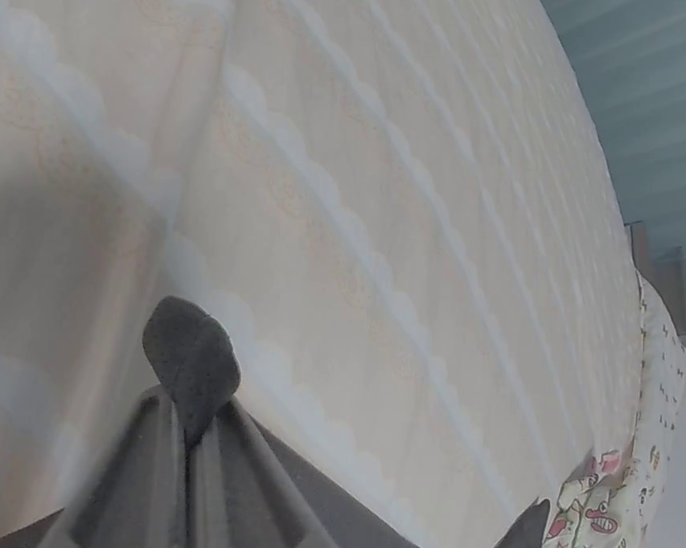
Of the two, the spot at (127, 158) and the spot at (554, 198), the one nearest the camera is the spot at (127, 158).
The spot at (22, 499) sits 94 millimeters from the camera.
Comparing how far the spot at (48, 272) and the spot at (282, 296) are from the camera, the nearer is the spot at (48, 272).
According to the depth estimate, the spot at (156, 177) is 130 millimeters from the camera.
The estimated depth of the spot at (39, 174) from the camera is 100 millimeters.
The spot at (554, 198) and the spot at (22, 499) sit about 602 millimeters from each other.
